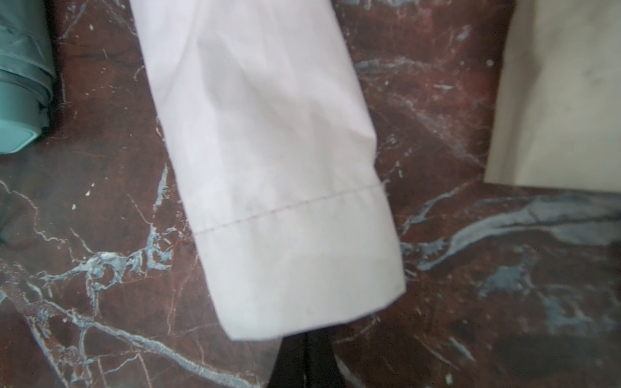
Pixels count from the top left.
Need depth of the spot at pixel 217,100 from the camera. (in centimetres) I'd estimate 6.5cm.
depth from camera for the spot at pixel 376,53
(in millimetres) I'd say 90mm.
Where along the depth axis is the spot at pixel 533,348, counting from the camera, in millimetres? 81mm.
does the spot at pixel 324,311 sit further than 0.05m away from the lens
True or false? true
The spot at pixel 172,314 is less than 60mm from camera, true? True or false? false
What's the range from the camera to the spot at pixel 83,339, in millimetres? About 138mm.
